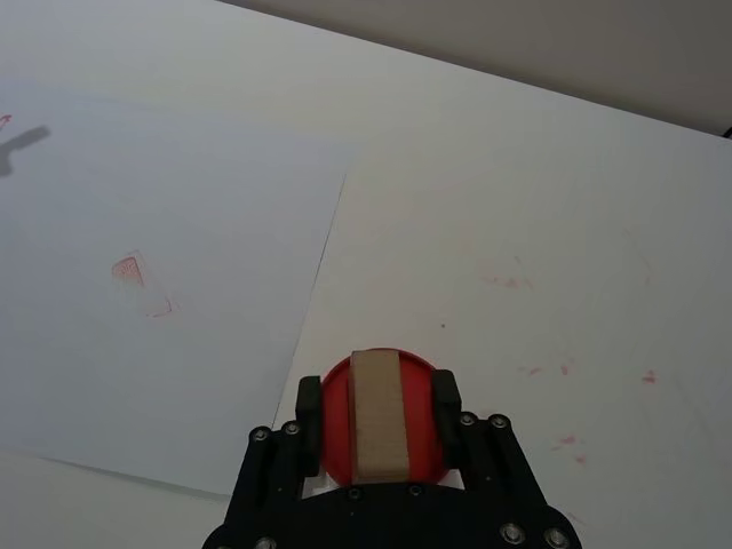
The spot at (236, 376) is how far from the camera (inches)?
8.1 inches
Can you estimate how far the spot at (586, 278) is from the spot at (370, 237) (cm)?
12.4 centimetres
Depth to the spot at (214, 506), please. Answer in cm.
18.0 centimetres
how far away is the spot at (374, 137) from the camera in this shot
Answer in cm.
28.1 centimetres
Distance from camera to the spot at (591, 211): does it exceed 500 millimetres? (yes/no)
No
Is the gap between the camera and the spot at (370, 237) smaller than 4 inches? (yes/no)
No
